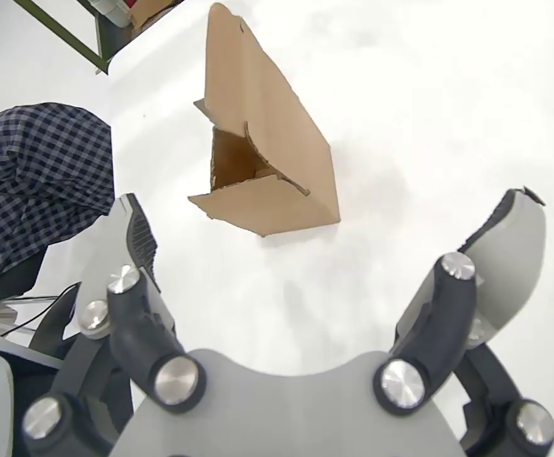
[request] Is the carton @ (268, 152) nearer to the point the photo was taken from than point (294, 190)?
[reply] yep
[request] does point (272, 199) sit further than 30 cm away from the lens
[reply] nope
